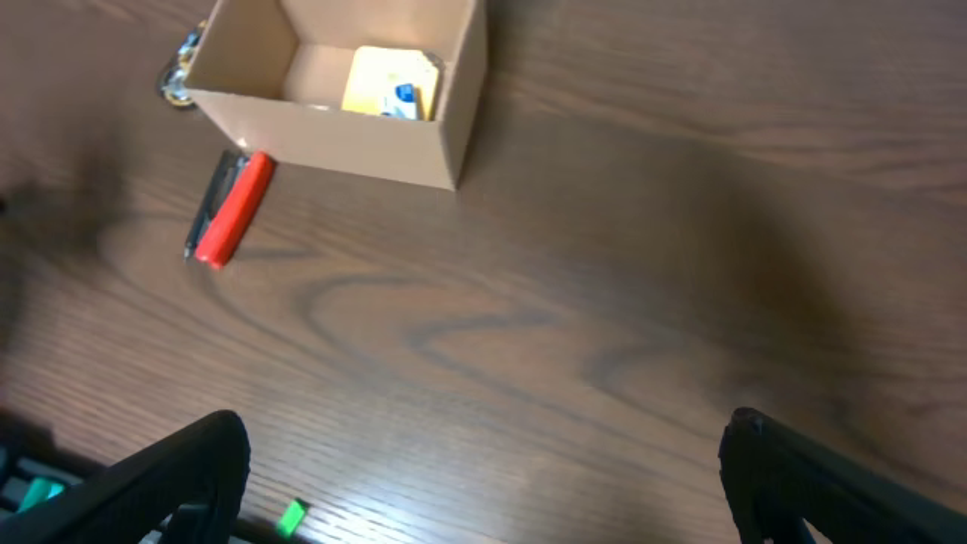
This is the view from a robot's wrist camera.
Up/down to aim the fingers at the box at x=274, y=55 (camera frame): up
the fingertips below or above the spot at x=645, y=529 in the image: above
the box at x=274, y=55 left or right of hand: left
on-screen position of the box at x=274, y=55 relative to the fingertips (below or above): above
